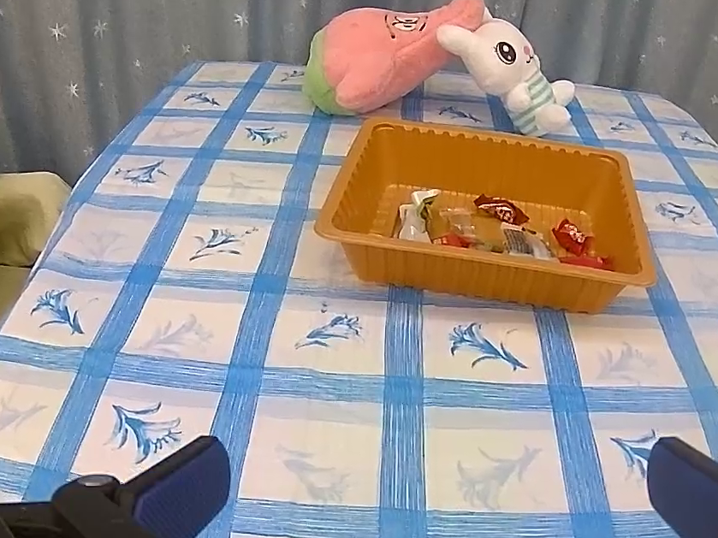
**Question:** Find an orange plastic tray and give the pixel. Don't guess: give "none" if it isn't shown.
**Answer:** x=371, y=250

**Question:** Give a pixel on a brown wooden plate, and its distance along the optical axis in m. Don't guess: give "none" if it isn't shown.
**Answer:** none

**Question:** Do you have the blue checked cloth in sight? (Y/N)
**Answer:** Y

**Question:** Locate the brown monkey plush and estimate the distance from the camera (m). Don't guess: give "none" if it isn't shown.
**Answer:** none

**Question:** Give the pixel coordinates of the pink plush. Don't guess: give "none" if it isn't shown.
**Answer:** x=381, y=57

